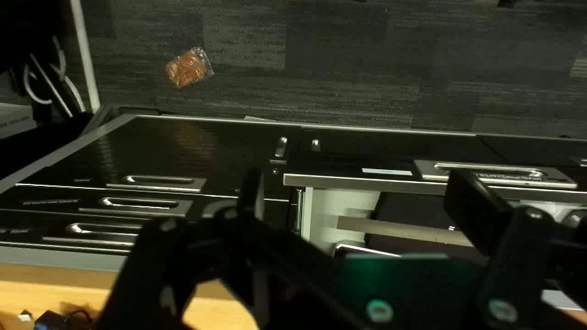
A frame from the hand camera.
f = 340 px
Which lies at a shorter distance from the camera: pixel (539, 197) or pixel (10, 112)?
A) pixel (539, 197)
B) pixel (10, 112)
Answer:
A)
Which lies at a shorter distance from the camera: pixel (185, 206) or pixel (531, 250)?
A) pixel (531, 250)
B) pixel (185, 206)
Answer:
A)
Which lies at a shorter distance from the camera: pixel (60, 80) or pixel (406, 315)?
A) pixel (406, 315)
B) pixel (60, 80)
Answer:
A)
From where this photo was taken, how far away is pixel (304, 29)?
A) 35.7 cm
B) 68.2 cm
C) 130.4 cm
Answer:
C)
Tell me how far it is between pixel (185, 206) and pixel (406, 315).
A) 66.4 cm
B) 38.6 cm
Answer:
A)
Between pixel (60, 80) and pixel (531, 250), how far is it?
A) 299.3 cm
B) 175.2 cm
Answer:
B)
